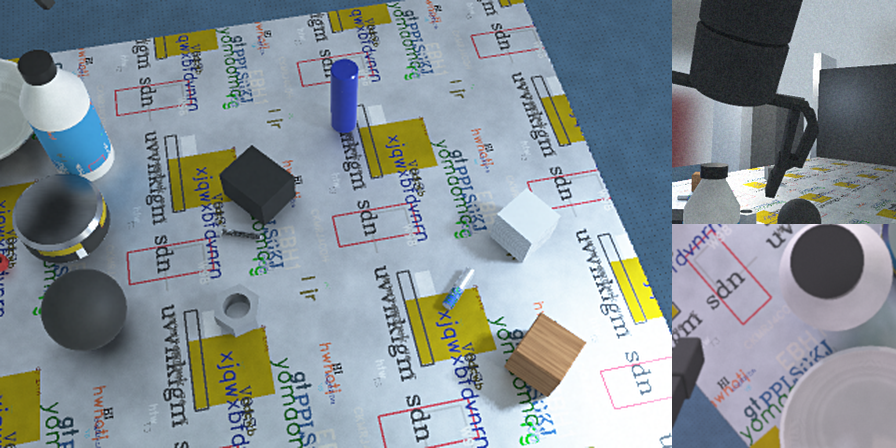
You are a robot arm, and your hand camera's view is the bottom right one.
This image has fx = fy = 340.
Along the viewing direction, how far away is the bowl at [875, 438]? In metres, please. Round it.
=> 0.28
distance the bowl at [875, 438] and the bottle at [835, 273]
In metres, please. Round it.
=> 0.19
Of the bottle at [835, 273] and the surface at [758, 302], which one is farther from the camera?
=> surface at [758, 302]
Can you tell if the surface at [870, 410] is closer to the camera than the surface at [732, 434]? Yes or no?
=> Yes.
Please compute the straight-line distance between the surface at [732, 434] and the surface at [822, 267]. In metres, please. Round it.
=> 1.11
